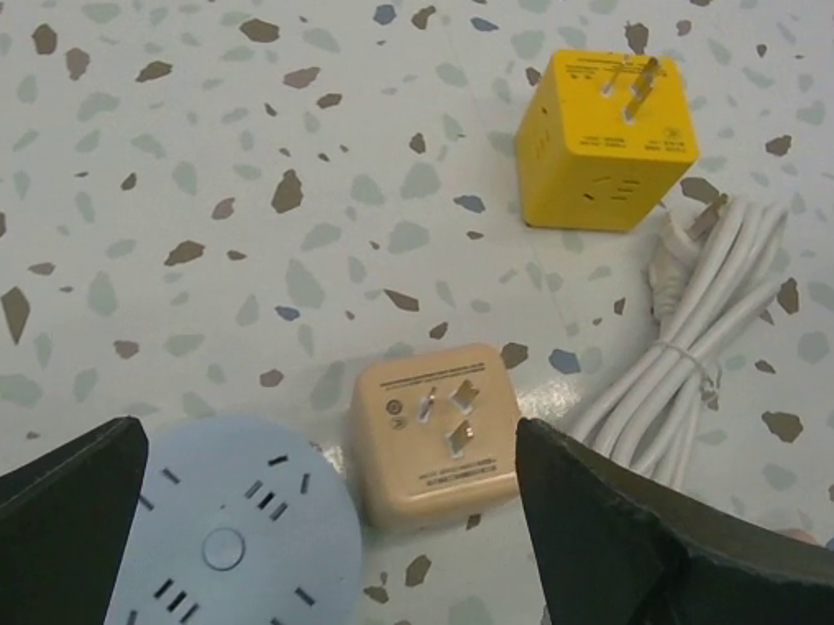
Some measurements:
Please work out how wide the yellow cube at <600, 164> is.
I'd put it at 8.6 centimetres.
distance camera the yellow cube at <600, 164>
Looks like 27.2 centimetres.
